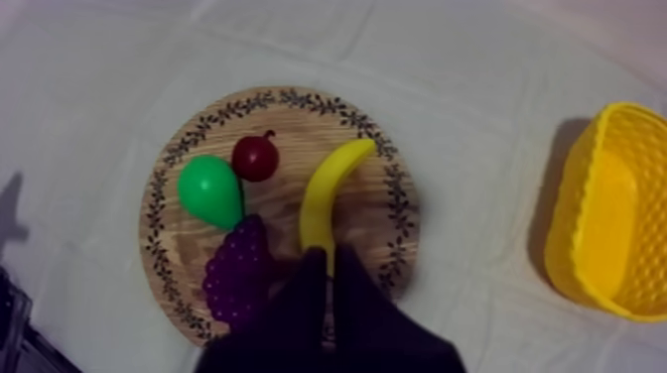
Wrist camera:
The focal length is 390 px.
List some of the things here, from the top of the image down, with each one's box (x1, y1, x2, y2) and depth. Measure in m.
1. round wooden board: [139, 86, 419, 345]; 0.391 m
2. yellow basket: [545, 103, 667, 322]; 0.382 m
3. red cherry: [232, 130, 279, 183]; 0.368 m
4. yellow banana: [300, 139, 375, 277]; 0.362 m
5. purple grape bunch: [202, 214, 275, 330]; 0.339 m

